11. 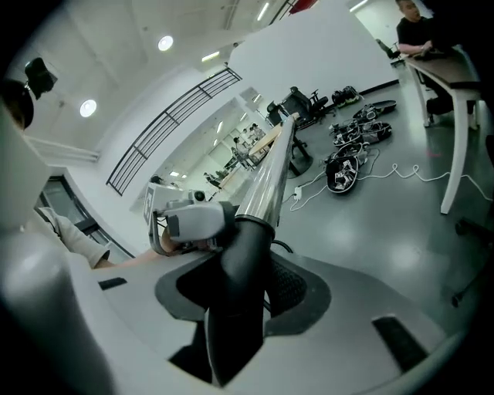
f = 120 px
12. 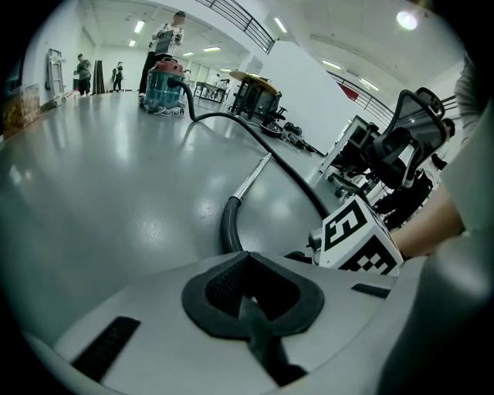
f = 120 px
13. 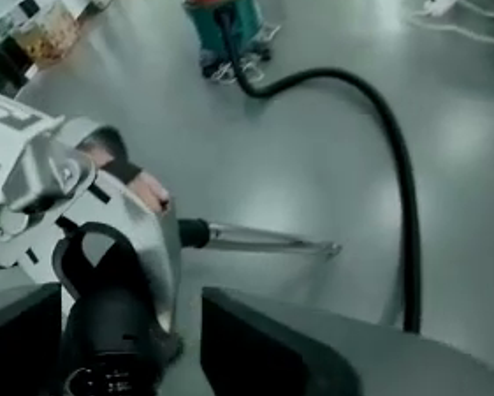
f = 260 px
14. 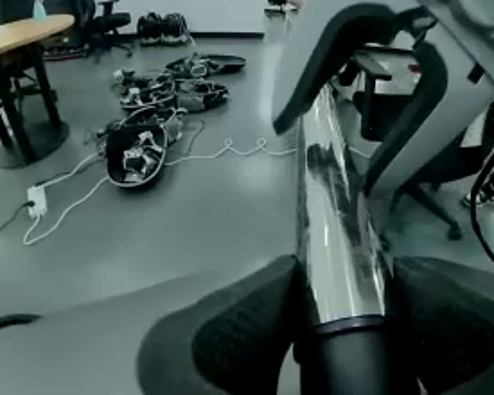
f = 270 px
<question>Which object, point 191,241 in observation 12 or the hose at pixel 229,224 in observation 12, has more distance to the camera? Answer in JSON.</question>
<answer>{"estimate": "hose at pixel 229,224 in observation 12"}</answer>
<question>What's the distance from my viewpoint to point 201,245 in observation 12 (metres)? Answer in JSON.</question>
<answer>{"estimate_m": 0.23}</answer>
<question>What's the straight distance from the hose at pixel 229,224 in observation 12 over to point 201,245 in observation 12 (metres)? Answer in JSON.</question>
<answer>{"estimate_m": 0.08}</answer>
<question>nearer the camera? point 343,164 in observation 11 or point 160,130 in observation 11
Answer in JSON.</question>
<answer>{"estimate": "point 343,164 in observation 11"}</answer>
